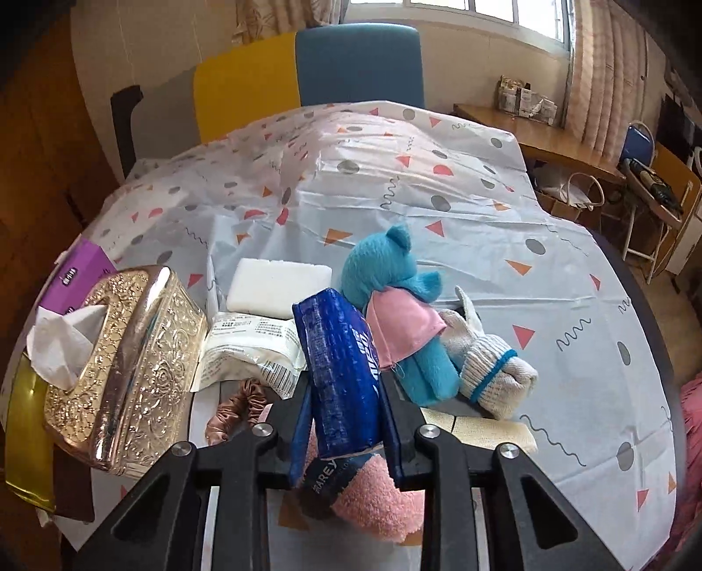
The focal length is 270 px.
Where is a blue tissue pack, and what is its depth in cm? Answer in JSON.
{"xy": [340, 374], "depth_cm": 10.3}
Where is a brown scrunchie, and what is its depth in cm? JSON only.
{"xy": [237, 409], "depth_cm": 19.4}
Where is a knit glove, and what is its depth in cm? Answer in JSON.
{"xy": [487, 374], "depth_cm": 16.3}
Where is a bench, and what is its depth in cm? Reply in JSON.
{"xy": [571, 308], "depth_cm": 22.7}
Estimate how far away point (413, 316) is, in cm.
19.7
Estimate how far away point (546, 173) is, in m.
0.597
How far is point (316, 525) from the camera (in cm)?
14.5
